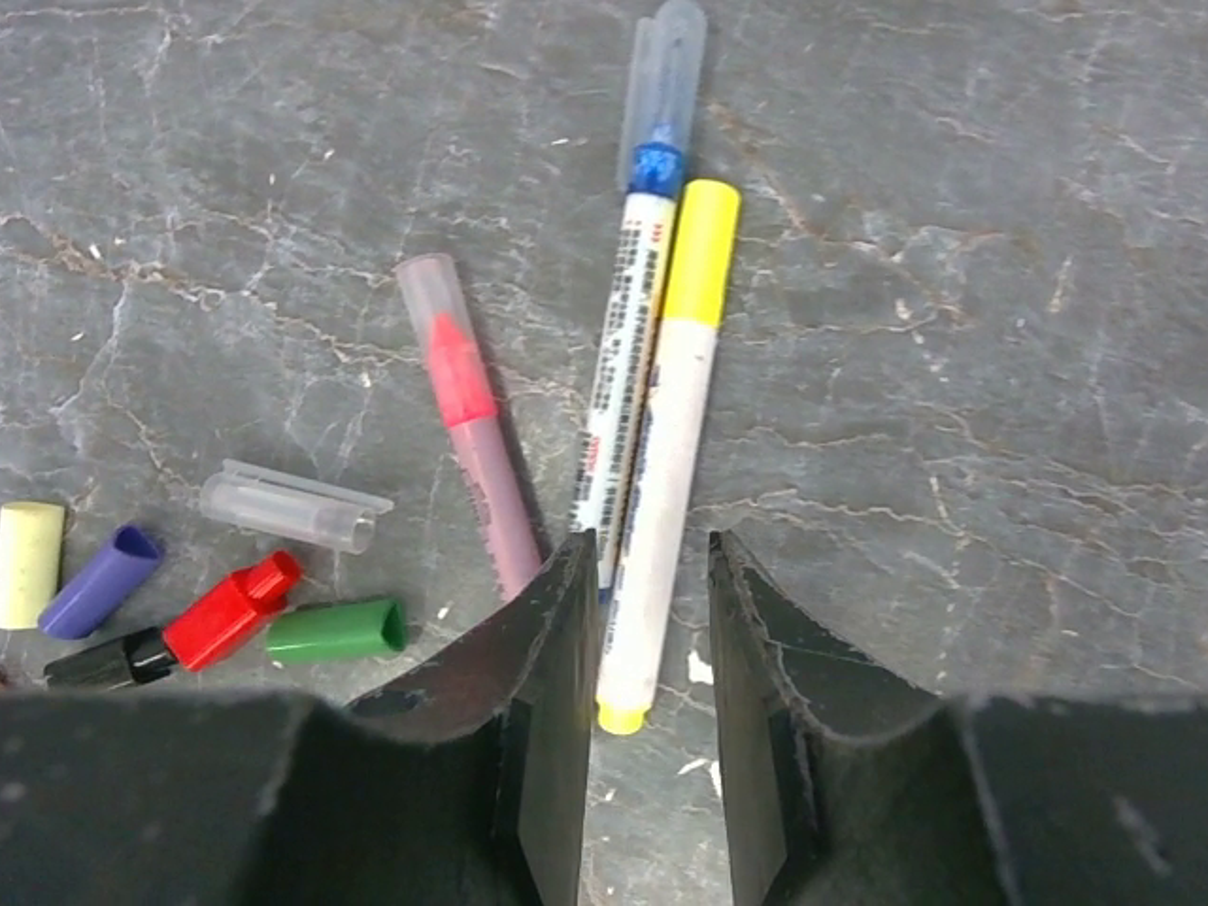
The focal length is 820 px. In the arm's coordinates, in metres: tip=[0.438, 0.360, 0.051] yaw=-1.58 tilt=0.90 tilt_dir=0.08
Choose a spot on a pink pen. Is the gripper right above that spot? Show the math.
Pink pen: pixel (476, 425)
Spot straight below the gripper: (668, 534)
Error right in the image ≈ -0.043 m
Error up in the image ≈ 0.024 m
Image right, in the arm's axes = (cos(yaw), sin(yaw)) = (cos(-1.58), sin(-1.58)) = (-0.009, -1.000)
Image up, in the arm's axes = (-sin(yaw), cos(yaw)) = (1.000, -0.009)
Move = error right × image right + error up × image up = -0.043 × (-0.009, -1.000) + 0.024 × (1.000, -0.009) = (0.024, 0.043) m
Target = tip + move = (0.438, 0.360) + (0.024, 0.043) = (0.462, 0.403) m
Length of the move = √(0.024² + 0.043²) = 0.049 m
Lined up (within 0.02 m)? 0.049 ≥ 0.02, so no
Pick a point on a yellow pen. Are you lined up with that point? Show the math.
Yellow pen: pixel (667, 435)
Spot straight below the gripper: (668, 534)
Error right in the image ≈ 0.000 m
Error up in the image ≈ 0.021 m
Image right, in the arm's axes = (cos(yaw), sin(yaw)) = (cos(-1.58), sin(-1.58)) = (-0.009, -1.000)
Image up, in the arm's axes = (-sin(yaw), cos(yaw)) = (1.000, -0.009)
Move = error right × image right + error up × image up = 0.000 × (-0.009, -1.000) + 0.021 × (1.000, -0.009) = (0.021, 0.000) m
Target = tip + move = (0.438, 0.360) + (0.021, 0.000) = (0.459, 0.360) m
Length of the move = √(0.021² + 0.000²) = 0.021 m
Lined up (within 0.02 m)? 0.021 ≥ 0.02, so no
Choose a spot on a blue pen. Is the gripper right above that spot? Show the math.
Blue pen: pixel (631, 340)
Spot straight below the gripper: (668, 534)
Error right in the image ≈ -0.008 m
Error up in the image ≈ 0.042 m
Image right, in the arm's axes = (cos(yaw), sin(yaw)) = (cos(-1.58), sin(-1.58)) = (-0.009, -1.000)
Image up, in the arm's axes = (-sin(yaw), cos(yaw)) = (1.000, -0.009)
Move = error right × image right + error up × image up = -0.008 × (-0.009, -1.000) + 0.042 × (1.000, -0.009) = (0.042, 0.008) m
Target = tip + move = (0.438, 0.360) + (0.042, 0.008) = (0.480, 0.368) m
Length of the move = √(0.042² + 0.008²) = 0.043 m
Lined up (within 0.02 m)? 0.043 ≥ 0.02, so no
